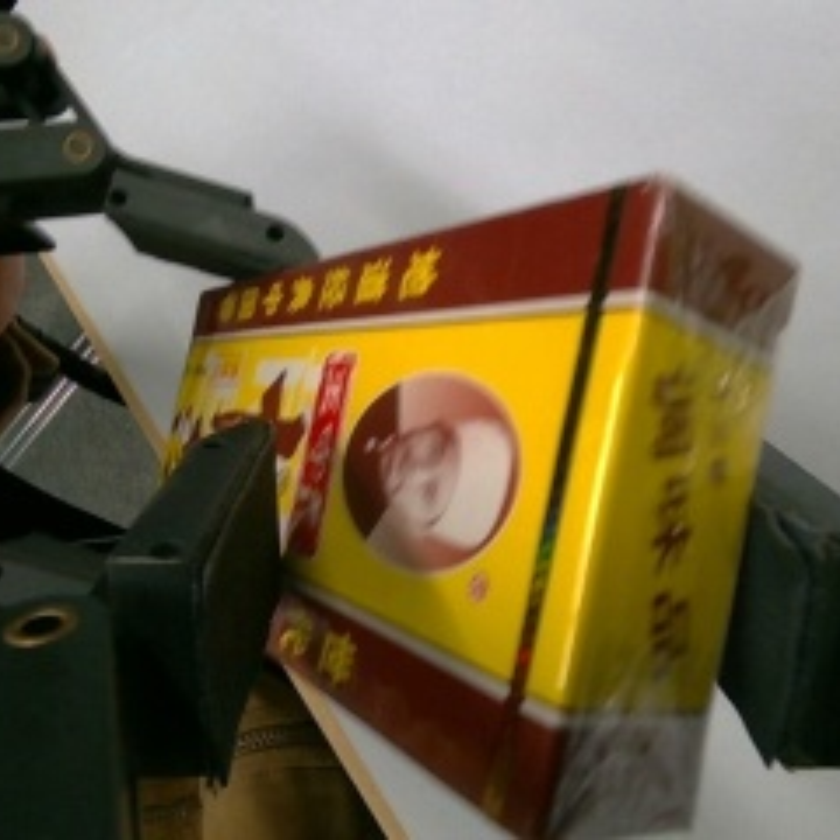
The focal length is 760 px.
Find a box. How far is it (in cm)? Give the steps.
Position in the image: (505, 372)
Opposite edges: (405, 751), (511, 215)
Span in pixels = sqrt((511 - 405)^2 + (751 - 215)^2) = 546 px
Real span: about 5.9 cm
Distance = focal length * real span / span in pixels = 760 * 5.9 / 546 = 8.2 cm
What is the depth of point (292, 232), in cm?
13.4
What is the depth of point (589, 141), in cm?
22.7
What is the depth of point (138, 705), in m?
0.069
